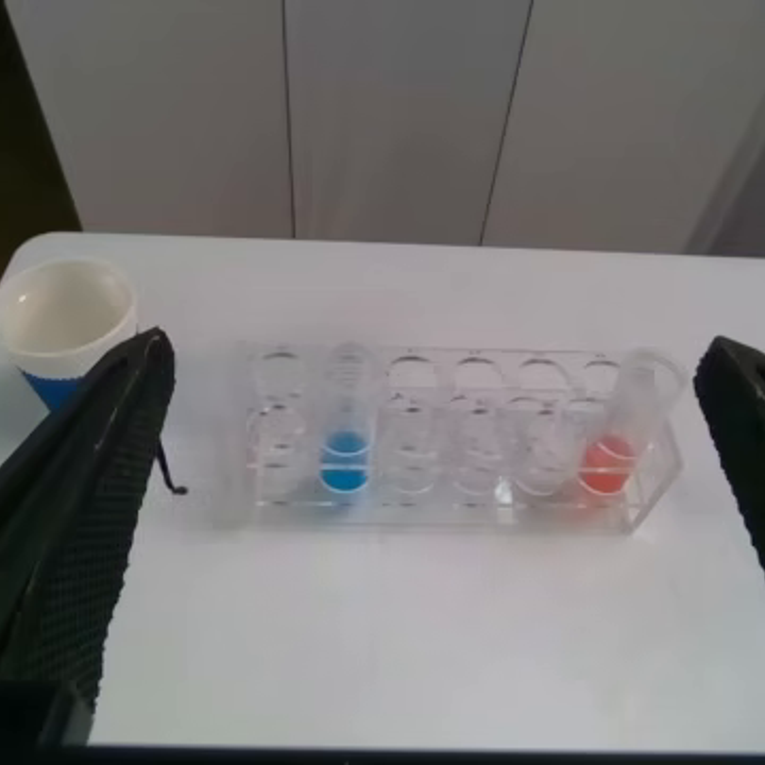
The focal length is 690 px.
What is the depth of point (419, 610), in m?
0.365
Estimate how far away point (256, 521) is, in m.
0.393
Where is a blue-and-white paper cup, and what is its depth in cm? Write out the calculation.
Location: (64, 307)
Endpoints: (13, 362), (111, 268)
Span in pixels = sqrt((111 - 13)^2 + (362 - 268)^2) = 136 px
Physical span: about 7.6 cm
Distance from the camera = focal length * physical span / span in pixels = 690 * 7.6 / 136 = 38.6 cm
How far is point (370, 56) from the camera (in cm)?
115.8
